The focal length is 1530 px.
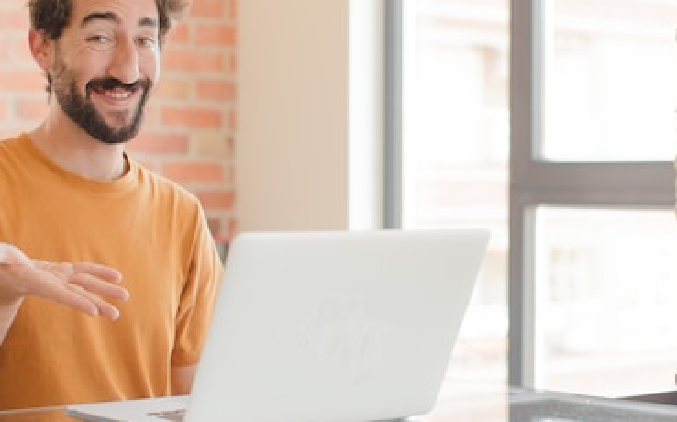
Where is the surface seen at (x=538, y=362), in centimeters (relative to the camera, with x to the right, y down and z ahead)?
(49, 37, 376)

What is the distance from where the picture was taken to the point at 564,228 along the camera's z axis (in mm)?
3699

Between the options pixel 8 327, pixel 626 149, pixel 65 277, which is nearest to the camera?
pixel 65 277

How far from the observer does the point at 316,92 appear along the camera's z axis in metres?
4.12

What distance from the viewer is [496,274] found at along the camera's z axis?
3921 mm

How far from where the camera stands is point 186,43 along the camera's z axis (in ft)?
13.9

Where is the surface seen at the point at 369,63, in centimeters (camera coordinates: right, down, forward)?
(8, -39, 406)

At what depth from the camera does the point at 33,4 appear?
298cm

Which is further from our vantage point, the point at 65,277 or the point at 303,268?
the point at 65,277

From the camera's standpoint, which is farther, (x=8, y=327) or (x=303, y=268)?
(x=8, y=327)

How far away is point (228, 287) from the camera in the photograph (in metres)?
1.57

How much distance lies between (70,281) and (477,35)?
222cm

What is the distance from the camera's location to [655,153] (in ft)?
11.4

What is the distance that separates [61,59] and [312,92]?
129 centimetres

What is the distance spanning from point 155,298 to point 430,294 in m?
1.15

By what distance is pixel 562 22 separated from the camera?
12.2 feet

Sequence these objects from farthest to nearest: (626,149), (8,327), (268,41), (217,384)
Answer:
(268,41) > (626,149) > (8,327) > (217,384)

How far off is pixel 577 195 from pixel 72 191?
4.28 ft

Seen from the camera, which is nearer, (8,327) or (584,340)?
(8,327)

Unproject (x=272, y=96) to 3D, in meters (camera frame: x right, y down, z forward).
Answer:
(-0.18, -0.32, 4.24)

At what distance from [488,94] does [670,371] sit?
88 cm

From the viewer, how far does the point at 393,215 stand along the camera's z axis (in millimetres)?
4049

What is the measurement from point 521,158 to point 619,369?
1.85 ft
